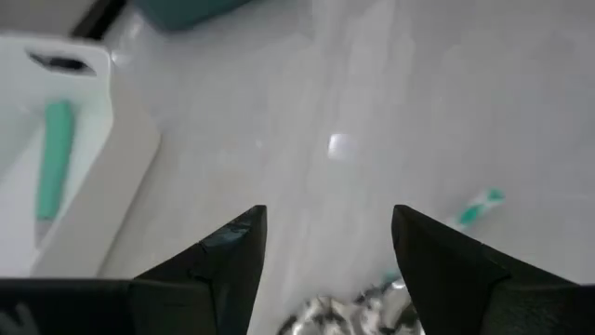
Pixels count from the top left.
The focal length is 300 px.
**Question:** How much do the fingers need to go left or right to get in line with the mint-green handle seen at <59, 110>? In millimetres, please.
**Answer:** 218 mm left

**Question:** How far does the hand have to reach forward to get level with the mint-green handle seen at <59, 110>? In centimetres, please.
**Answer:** 16.1 cm

